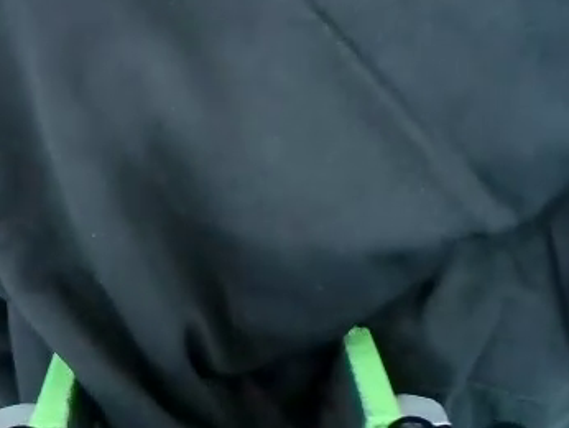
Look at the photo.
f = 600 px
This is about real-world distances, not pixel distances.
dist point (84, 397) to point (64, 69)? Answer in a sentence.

The segment joining point (84, 397) and point (64, 69) has a length of 7 centimetres.

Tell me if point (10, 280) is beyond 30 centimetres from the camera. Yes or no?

no

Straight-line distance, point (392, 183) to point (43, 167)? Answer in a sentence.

The 3D distance between point (392, 183) and point (43, 167) comes to 7 centimetres.

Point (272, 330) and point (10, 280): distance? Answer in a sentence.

Point (272, 330) and point (10, 280) are 5 centimetres apart.

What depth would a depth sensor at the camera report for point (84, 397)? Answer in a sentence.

The estimated depth of point (84, 397) from the camera is 11 centimetres.

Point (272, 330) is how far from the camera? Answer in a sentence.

Along the camera's viewing axis, point (272, 330) is 12 centimetres out.

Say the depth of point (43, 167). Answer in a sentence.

Point (43, 167) appears at a camera distance of 11 centimetres.

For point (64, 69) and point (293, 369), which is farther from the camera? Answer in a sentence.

When point (64, 69) and point (293, 369) are compared by camera distance, the farther is point (293, 369).

